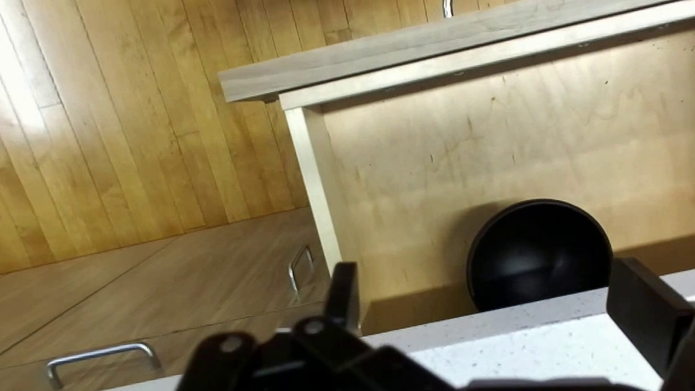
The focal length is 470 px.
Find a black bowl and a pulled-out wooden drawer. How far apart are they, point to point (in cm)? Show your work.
Black bowl: pixel (540, 250), depth ≈ 41.0 cm
Pulled-out wooden drawer: pixel (495, 155), depth ≈ 42.2 cm
Offset across the image ≈ 9.2 cm
Depth offset = 42.2 − 41.0 = 1.2 cm
Distance = √(offset across the image² + depth offset²) = √(9.2² + 1.2²) = 9.3 cm
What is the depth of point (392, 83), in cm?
31.8
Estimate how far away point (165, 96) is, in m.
1.103
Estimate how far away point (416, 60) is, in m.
0.307
